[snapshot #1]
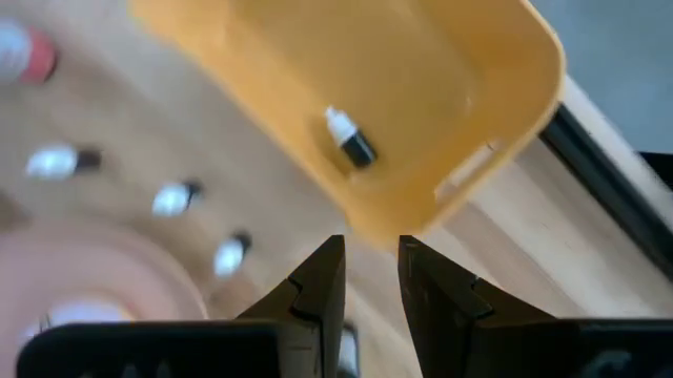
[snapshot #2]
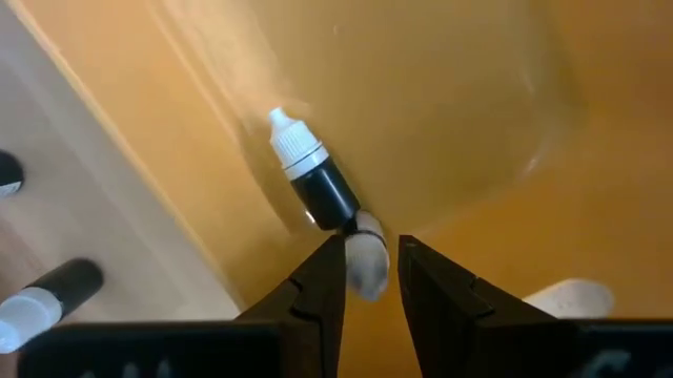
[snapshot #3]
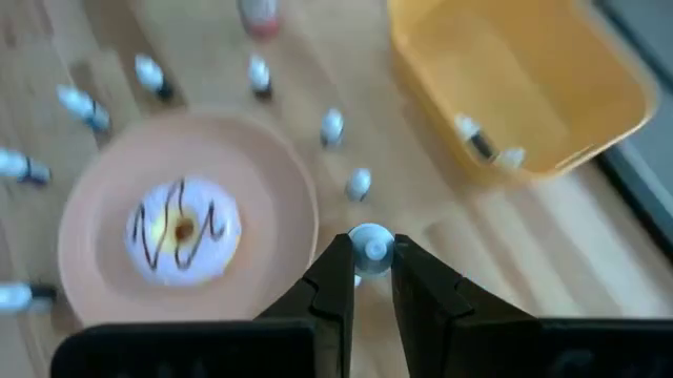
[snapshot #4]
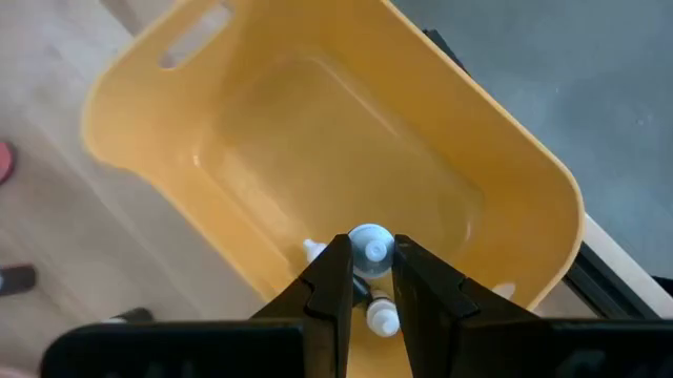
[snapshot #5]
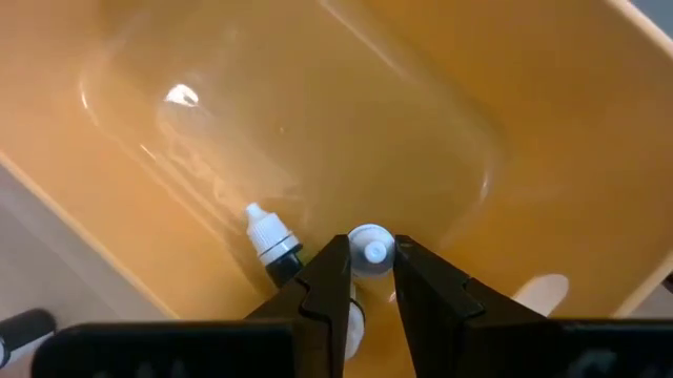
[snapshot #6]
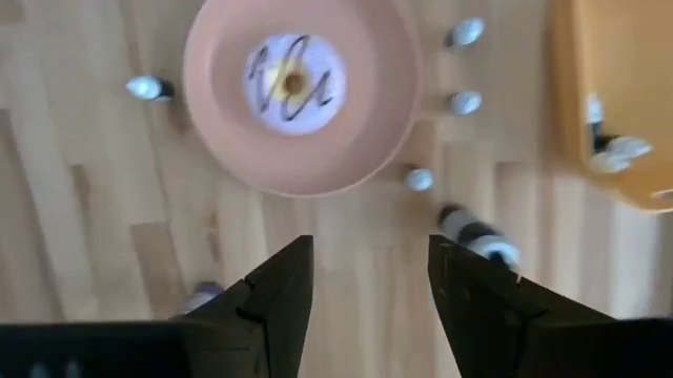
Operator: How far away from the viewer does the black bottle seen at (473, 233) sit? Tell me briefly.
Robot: Maybe 256 mm.
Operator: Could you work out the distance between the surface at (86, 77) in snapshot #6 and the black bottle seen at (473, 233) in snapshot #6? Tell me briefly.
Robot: Best guess: 359 mm.
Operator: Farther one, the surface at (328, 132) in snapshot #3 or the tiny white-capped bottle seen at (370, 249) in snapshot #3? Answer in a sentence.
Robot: The surface at (328, 132) in snapshot #3 is further.
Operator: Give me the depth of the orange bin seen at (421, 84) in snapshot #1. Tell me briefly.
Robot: Estimated at 244 mm.
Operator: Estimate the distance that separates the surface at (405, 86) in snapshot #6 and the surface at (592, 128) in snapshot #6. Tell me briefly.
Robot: Straight line: 168 mm.
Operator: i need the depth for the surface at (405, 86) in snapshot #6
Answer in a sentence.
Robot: The camera is 286 mm from the surface at (405, 86) in snapshot #6.
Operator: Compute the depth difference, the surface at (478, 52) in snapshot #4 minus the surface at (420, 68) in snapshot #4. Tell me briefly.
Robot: Roughly 929 mm farther from the camera.
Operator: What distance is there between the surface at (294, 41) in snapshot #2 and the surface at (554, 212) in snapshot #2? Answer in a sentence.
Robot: They're about 114 mm apart.
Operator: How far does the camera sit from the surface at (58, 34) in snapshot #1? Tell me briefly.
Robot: About 242 mm from the camera.
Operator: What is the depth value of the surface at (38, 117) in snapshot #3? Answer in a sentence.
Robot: It's about 306 mm away.
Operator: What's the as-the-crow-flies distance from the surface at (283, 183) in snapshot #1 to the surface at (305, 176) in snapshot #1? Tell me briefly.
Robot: Roughly 18 mm.
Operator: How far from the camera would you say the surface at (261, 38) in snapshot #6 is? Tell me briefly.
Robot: 290 mm.
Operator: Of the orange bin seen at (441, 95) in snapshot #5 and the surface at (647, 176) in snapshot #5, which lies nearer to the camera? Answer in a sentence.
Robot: The surface at (647, 176) in snapshot #5 is closer.
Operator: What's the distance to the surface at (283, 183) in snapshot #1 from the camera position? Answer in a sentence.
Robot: I'd say 261 mm.
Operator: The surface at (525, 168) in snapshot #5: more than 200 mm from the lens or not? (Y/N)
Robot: N
